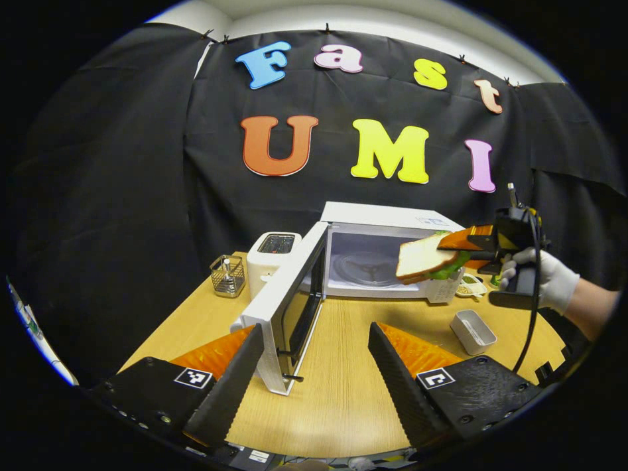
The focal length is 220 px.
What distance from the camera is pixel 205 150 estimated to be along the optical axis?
30.07 inches

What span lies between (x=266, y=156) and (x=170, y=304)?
2.807 ft

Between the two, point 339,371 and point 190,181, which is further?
point 190,181

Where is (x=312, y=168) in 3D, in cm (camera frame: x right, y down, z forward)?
(-0.8, -31.4, 84.1)

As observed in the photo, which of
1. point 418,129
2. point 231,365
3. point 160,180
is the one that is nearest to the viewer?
point 231,365

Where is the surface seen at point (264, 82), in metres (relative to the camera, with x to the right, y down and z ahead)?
(-0.235, -0.781, 0.699)

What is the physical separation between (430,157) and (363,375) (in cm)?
97.2

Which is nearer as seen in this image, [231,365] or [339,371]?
[231,365]

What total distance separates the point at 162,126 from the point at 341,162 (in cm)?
78.5

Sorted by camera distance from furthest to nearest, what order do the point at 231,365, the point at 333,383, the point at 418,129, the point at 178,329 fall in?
1. the point at 418,129
2. the point at 178,329
3. the point at 333,383
4. the point at 231,365

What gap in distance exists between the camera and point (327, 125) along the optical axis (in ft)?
2.587

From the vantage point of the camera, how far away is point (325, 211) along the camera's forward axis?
0.610m

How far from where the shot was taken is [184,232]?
32.11 inches

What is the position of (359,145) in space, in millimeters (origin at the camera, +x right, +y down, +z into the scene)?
(189, -437, 818)

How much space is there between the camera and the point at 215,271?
530mm

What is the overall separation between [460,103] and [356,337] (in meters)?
1.251

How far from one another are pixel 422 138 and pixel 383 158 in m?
0.233

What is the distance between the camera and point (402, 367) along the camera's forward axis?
0.081 meters

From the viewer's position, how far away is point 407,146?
807mm

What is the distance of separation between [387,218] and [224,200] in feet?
2.181

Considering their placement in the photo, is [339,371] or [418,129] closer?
[339,371]

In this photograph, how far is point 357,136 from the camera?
31.74 inches

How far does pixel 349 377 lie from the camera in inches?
12.54
